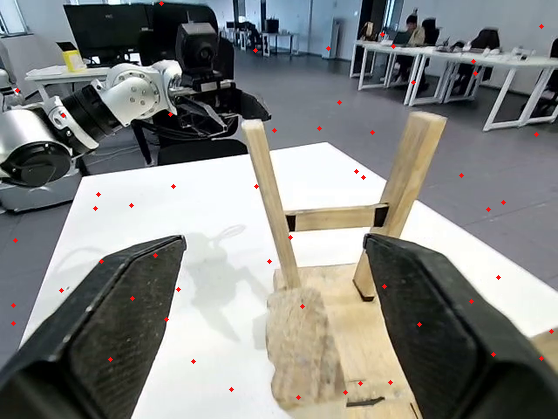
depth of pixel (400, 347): 0.076 metres
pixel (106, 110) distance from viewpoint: 0.339 metres
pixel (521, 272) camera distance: 0.408 metres
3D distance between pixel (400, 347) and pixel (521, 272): 0.479 metres
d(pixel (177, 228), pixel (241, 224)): 0.122 metres
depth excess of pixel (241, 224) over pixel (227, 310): 0.149 metres
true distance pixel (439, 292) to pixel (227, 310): 0.332 metres
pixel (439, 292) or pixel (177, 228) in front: pixel (439, 292)
